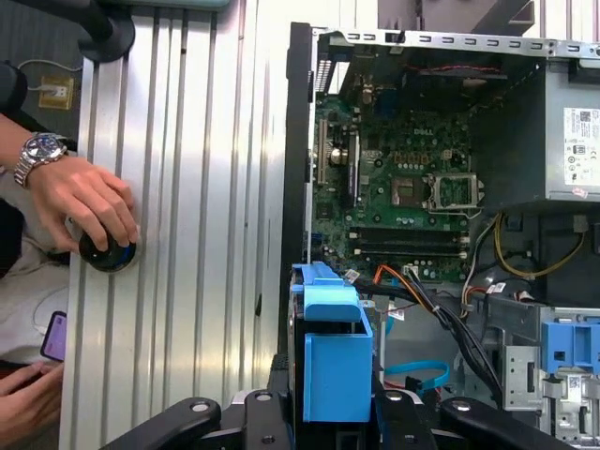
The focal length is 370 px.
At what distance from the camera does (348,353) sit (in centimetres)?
11.3

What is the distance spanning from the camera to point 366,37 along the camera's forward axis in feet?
1.141

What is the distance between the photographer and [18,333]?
0.654 meters

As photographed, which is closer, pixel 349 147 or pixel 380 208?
pixel 349 147

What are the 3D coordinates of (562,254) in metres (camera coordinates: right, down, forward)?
(0.334, 0.032, 0.465)

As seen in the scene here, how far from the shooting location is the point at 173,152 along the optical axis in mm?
513

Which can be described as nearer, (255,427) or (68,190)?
(255,427)

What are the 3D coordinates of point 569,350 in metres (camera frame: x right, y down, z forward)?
(0.253, 0.112, 0.342)

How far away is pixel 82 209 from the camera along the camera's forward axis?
425 millimetres

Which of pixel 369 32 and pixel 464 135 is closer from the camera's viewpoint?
pixel 369 32

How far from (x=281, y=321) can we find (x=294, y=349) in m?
0.213

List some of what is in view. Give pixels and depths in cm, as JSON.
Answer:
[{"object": "black knob", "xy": [108, 254], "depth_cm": 45.6}, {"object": "wristwatch", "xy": [37, 151], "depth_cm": 46.8}]

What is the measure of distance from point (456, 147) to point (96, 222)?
469 millimetres

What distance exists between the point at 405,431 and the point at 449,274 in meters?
0.441

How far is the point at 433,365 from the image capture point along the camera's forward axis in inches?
14.86

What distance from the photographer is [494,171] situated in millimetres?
455

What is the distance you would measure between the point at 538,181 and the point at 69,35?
1653 mm

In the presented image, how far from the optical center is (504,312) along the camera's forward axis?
409 millimetres
